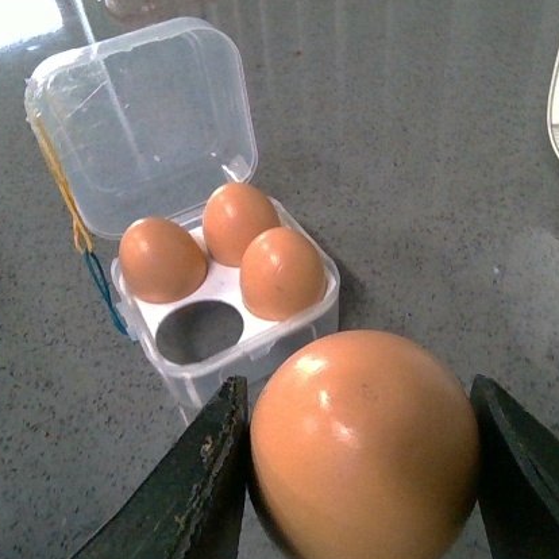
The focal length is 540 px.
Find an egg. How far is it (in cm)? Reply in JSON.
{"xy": [361, 454], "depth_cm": 8.1}
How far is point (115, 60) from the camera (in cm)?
24.7
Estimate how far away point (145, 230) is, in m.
0.270
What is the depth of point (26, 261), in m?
0.359
